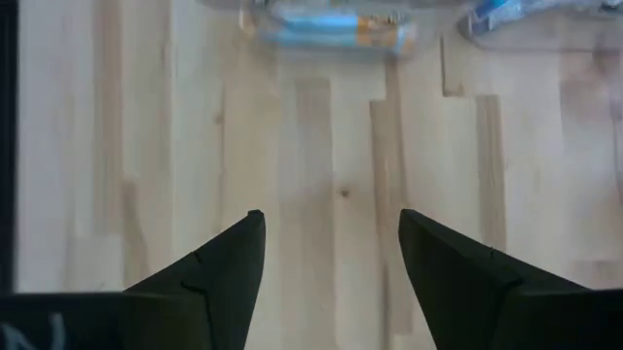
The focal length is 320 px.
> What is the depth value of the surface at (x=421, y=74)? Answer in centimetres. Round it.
25 cm
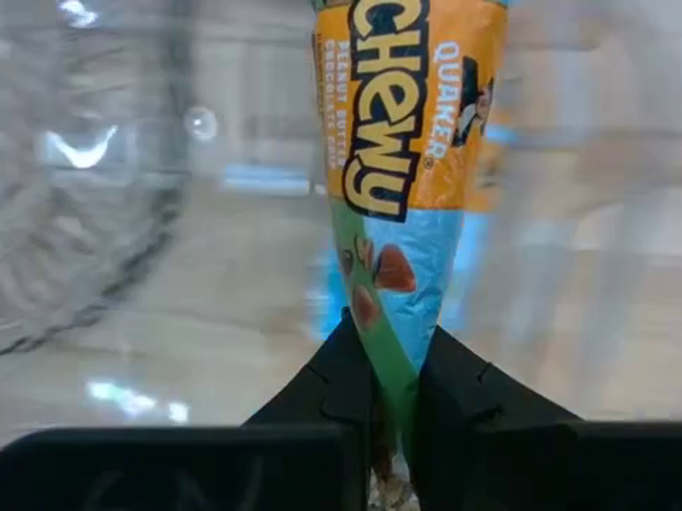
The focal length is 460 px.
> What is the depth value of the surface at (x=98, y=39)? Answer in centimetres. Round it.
22 cm
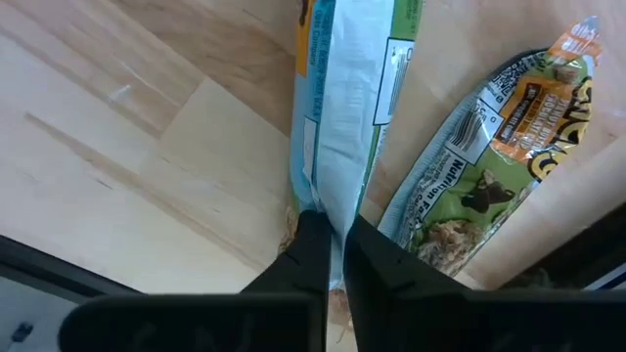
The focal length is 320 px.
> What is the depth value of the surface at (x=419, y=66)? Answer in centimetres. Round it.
10 cm
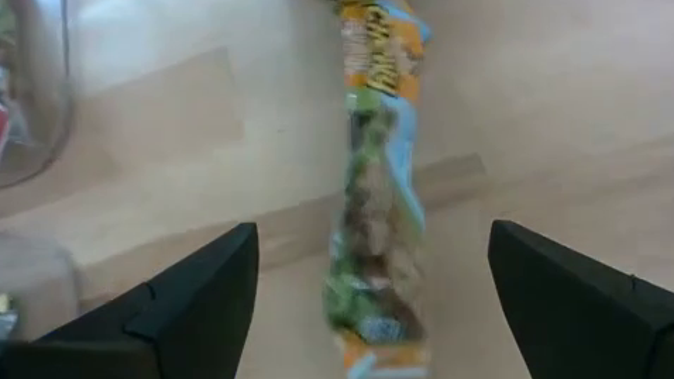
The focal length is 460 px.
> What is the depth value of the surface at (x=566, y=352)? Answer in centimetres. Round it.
8 cm
